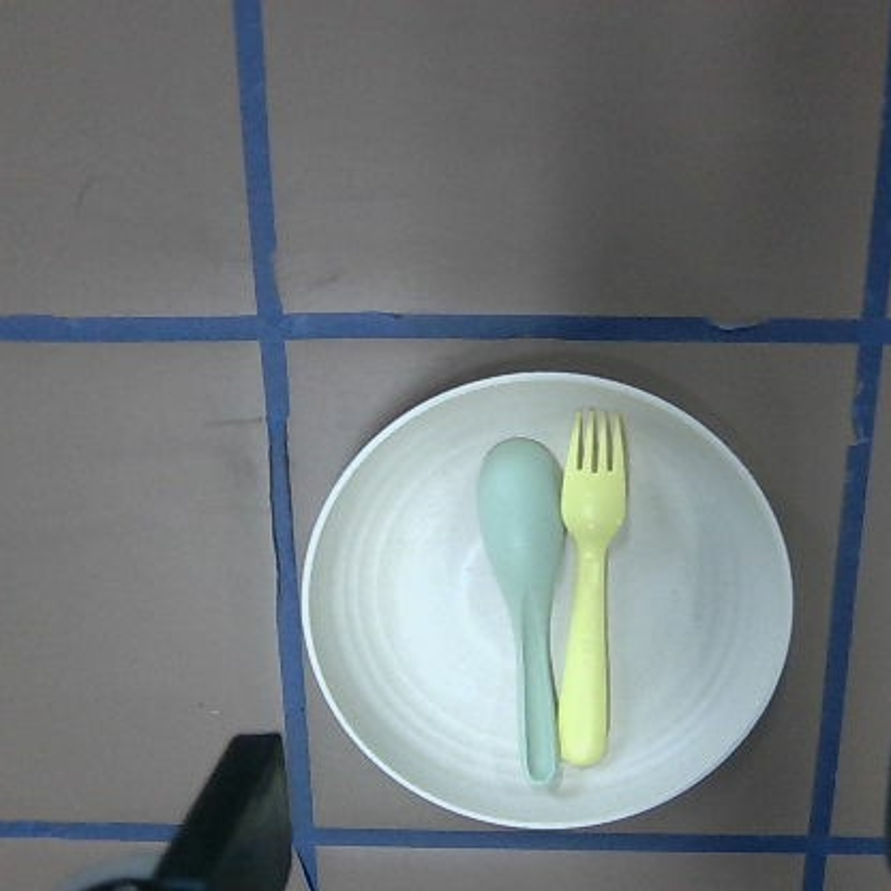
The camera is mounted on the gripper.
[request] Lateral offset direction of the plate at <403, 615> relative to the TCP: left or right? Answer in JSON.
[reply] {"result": "left"}
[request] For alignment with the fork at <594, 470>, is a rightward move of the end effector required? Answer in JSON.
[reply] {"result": true}
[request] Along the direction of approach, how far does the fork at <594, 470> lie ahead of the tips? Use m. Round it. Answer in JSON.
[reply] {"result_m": 0.24}
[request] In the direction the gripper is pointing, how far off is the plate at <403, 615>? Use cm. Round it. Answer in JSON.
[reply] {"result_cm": 26}
